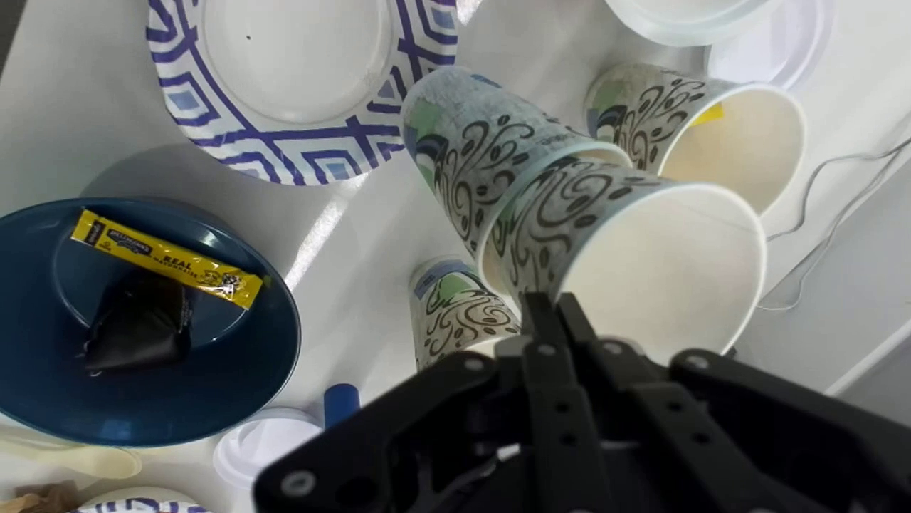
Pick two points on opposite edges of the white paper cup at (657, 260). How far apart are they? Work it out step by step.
True span: about 9.4 cm
Endpoints: (514, 198), (756, 303)
Apparent span = sqrt((756 - 514)^2 + (303 - 198)^2) = 264 px
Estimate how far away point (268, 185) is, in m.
0.334
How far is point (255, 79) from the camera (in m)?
0.294
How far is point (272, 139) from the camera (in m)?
0.300
